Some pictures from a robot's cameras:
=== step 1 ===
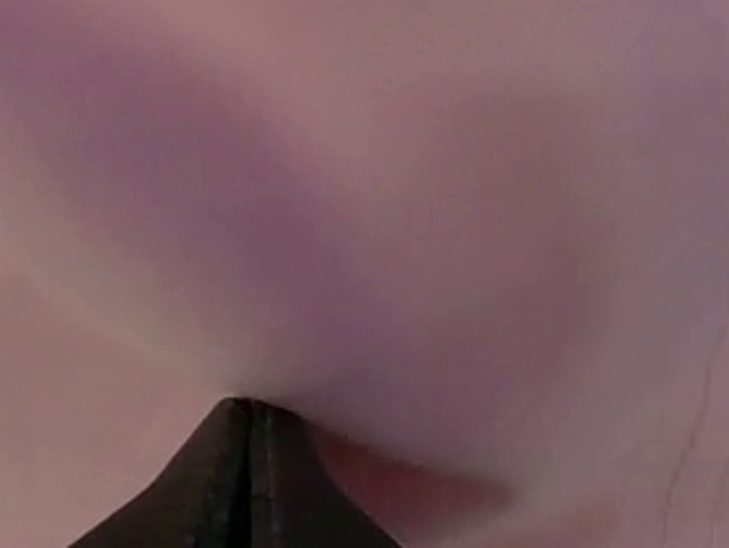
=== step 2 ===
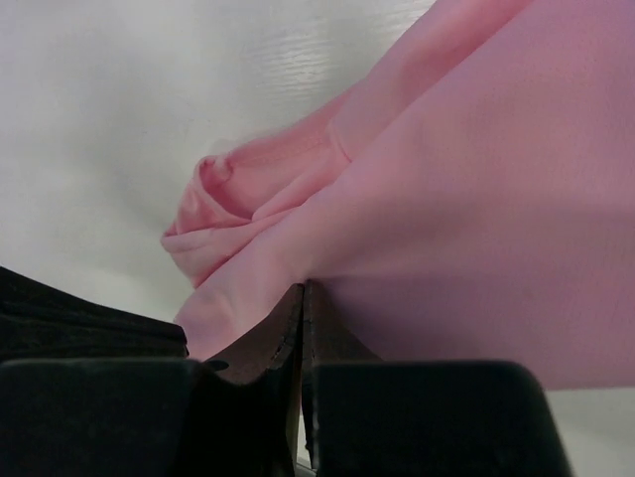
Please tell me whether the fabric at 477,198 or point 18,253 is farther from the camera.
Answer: point 18,253
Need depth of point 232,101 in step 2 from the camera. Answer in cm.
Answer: 18.4
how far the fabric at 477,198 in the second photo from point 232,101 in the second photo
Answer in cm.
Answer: 12.3
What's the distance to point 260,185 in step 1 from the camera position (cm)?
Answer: 12.9
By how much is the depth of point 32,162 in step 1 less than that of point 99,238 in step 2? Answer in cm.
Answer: 15.7
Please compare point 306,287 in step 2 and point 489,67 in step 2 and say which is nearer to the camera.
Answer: point 489,67 in step 2
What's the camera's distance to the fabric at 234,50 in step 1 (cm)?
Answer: 12.3
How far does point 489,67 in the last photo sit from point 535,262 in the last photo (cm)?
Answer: 5.8
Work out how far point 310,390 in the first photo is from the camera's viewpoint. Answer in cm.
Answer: 14.3
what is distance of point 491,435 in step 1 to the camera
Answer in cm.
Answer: 14.3
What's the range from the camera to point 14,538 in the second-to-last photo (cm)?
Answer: 15.5
